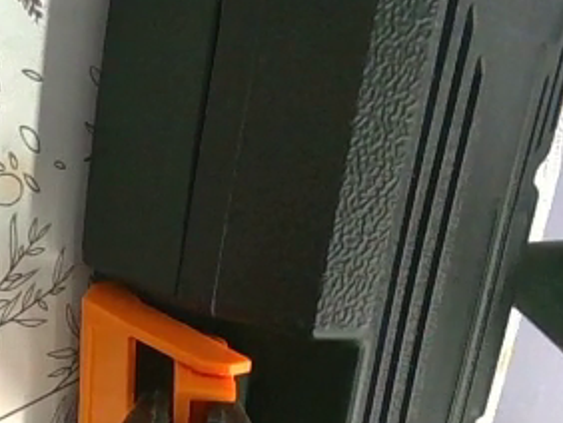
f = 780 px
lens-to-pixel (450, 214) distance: 169 mm.
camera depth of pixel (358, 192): 132 mm.
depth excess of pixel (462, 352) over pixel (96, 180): 48 mm.
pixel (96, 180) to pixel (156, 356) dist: 39 mm.
